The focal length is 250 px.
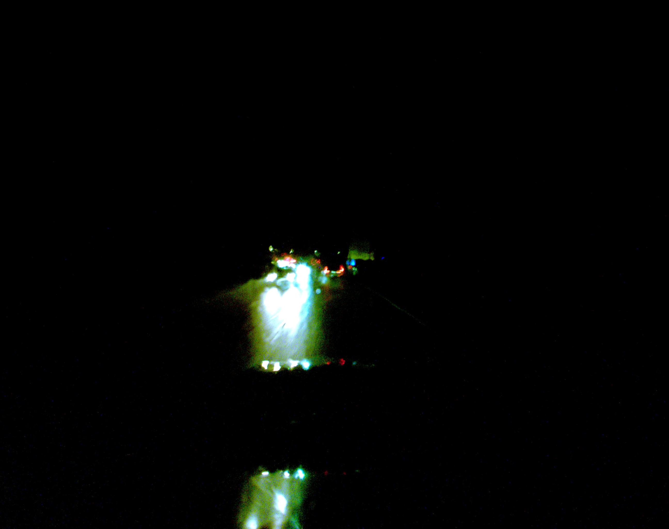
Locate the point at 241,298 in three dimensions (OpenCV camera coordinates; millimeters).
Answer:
(-4563, 1618, 11721)

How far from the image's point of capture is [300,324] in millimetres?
6341

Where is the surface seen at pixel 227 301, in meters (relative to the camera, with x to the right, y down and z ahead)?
(-4.82, 1.62, 10.76)

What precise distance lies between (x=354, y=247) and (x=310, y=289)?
26.3 m

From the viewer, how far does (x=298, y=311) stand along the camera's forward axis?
8.09 meters

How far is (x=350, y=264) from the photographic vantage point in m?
40.9

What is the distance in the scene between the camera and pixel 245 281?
2327 cm

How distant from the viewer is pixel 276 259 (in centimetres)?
3037

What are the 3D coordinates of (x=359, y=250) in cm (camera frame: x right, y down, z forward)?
(335, -204, 4095)

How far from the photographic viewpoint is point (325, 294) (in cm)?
1228

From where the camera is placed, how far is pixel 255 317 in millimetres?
7314

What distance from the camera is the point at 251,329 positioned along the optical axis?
19.7 ft

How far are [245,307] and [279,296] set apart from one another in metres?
2.73

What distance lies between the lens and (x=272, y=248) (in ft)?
100
